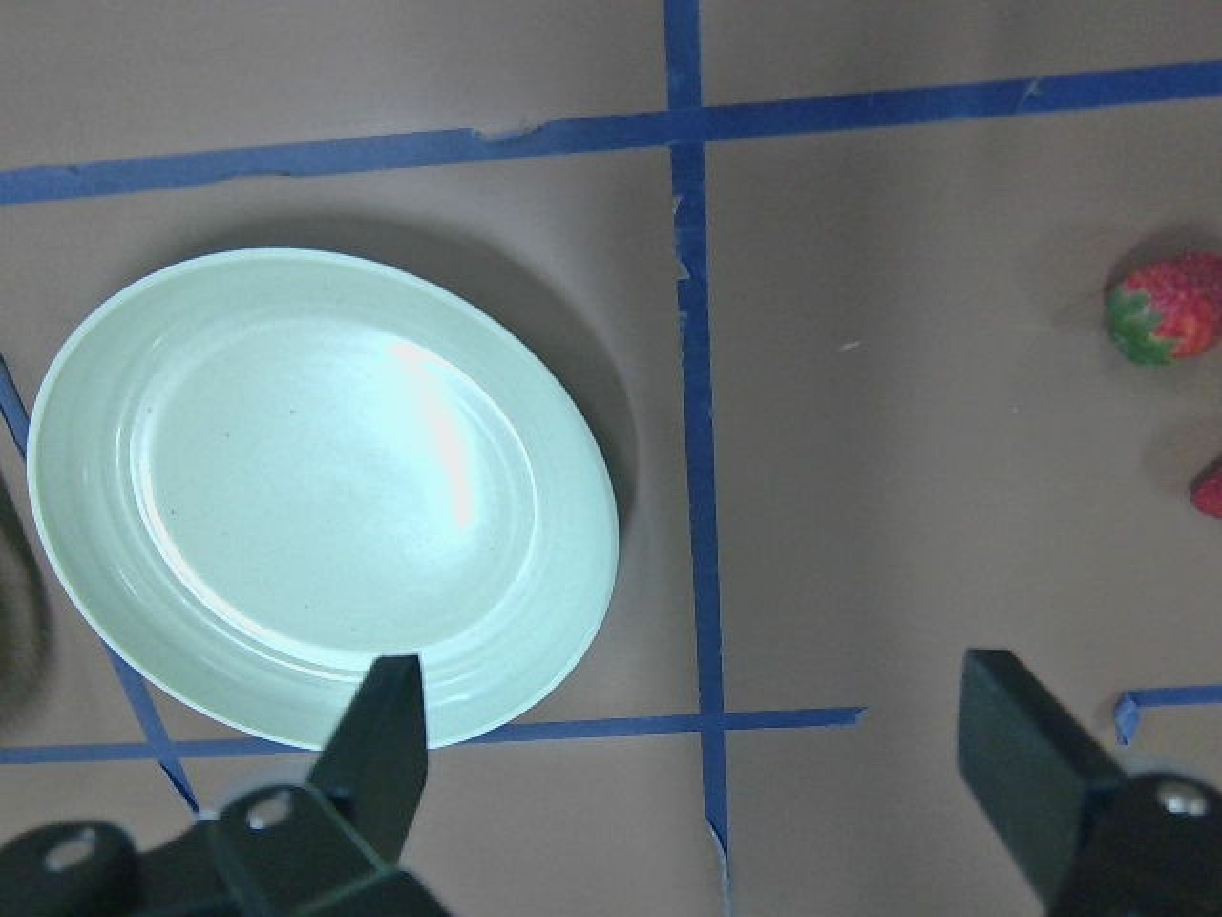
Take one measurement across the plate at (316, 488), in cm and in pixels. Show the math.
True size ≈ 19.3 cm
Edge pixels: (31, 498), (613, 498)
Apparent size = 613 - 31 = 582 px
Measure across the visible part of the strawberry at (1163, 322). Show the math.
True size ≈ 3.1 cm
Edge pixels: (1163, 258), (1163, 363)
Apparent size = 363 - 258 = 105 px
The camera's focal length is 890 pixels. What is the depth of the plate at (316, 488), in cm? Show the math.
Depth = focal length * true size / apparent size = 890 * 19.3 / 582 = 29.5 cm
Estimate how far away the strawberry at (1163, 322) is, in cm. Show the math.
Depth = focal length * true size / apparent size = 890 * 3.1 / 105 = 26.3 cm
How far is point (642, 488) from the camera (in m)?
0.318
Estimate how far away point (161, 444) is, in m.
0.306
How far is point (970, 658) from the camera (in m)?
0.141
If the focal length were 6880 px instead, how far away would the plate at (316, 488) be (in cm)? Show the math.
Depth = focal length * true size / apparent size = 6880 * 19.3 / 582 = 228.2 cm
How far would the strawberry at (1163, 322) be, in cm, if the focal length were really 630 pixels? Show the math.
Depth = focal length * true size / apparent size = 630 * 3.1 / 105 = 18.6 cm
